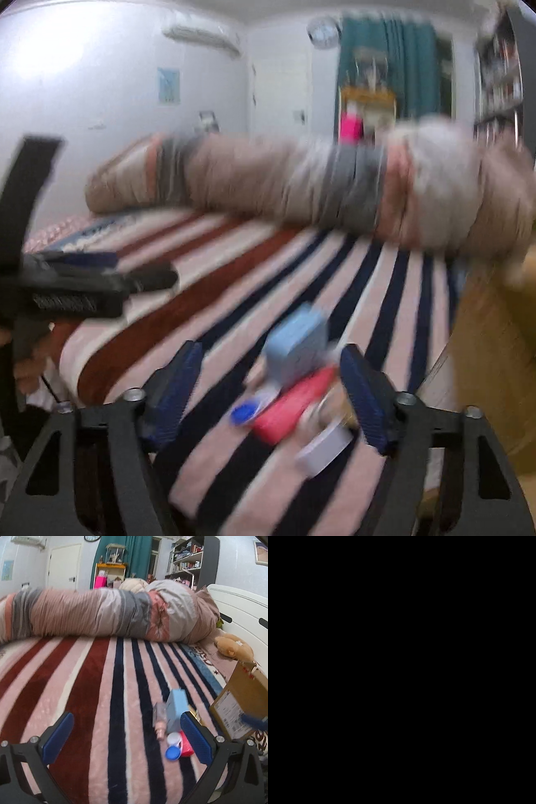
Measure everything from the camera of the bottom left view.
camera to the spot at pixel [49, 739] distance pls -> 5.9 cm.
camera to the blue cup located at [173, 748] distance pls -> 20.1 cm.
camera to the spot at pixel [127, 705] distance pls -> 29.4 cm.
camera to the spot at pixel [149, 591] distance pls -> 60.7 cm.
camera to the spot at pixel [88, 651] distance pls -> 46.3 cm.
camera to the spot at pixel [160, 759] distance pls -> 19.5 cm.
